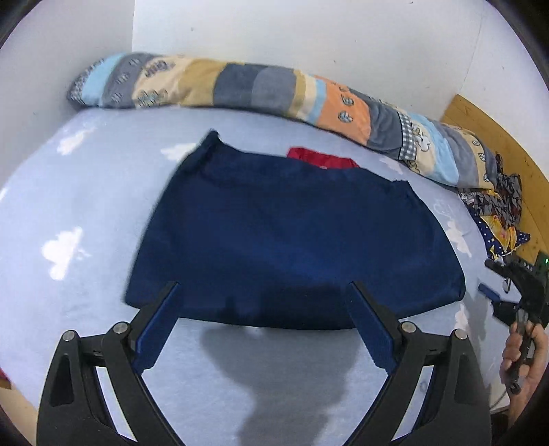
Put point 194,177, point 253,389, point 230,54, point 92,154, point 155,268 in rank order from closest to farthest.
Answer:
1. point 253,389
2. point 155,268
3. point 194,177
4. point 92,154
5. point 230,54

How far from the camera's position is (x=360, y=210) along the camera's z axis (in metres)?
0.32

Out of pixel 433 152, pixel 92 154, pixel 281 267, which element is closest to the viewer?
pixel 281 267

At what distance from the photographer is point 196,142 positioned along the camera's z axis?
42.1cm

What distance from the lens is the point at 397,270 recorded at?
26.3 centimetres

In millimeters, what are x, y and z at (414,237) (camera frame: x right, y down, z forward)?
(276, 24, 318)

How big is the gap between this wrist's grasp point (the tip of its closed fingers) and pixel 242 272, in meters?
0.11

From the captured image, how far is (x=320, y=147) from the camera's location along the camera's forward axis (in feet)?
1.66

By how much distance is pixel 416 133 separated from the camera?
1.726 ft

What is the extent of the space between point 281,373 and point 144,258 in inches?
7.64

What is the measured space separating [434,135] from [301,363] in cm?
86.4

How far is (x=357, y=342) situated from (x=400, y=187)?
36.9 cm

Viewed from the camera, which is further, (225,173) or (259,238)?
(225,173)

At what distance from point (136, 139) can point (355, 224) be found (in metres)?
0.49

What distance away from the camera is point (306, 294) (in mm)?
232

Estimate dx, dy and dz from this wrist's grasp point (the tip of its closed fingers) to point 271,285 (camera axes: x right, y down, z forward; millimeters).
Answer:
(8, 34, 102)

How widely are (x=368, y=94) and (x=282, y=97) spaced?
74.0 centimetres

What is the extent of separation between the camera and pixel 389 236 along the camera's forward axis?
11.98 inches

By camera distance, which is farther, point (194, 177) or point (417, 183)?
point (417, 183)

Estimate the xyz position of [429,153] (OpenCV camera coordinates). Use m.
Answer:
(0.562, -0.241, 0.530)

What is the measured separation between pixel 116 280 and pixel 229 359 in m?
0.16

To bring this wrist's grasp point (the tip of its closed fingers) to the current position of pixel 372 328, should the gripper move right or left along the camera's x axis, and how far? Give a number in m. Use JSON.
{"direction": "right", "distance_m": 0.044}

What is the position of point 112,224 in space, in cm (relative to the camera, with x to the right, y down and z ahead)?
(-22.4, 0.0, 25.5)

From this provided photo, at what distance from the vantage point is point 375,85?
84.3 cm

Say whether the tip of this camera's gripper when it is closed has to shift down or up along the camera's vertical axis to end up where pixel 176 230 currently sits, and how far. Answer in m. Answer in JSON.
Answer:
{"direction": "up", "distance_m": 0.027}

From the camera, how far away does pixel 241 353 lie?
190 millimetres
